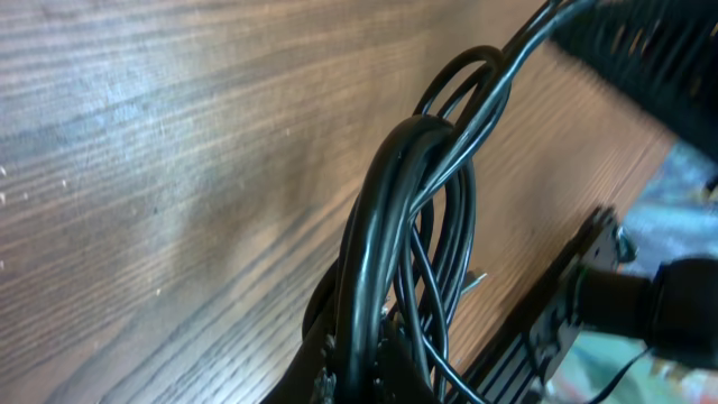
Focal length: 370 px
From where this photo was taken, how far away is point (150,383)?
(A) 13 inches (B) 7 inches (C) 23 inches
B
From where this photo was taken, how far away is point (495,351)?
(A) 20 inches (B) 13 inches
B
From where this photo was taken, how far away is point (647,244)?
(A) 14 inches (B) 30 inches (C) 7 inches
B
From where this photo was taken, how far away is point (259,348)?
(A) 81 inches (B) 18 inches (C) 38 inches (D) 8 inches
D
From where this photo was taken, how far away is point (214,85)?
(A) 2 inches (B) 15 inches (C) 4 inches (D) 8 inches
D
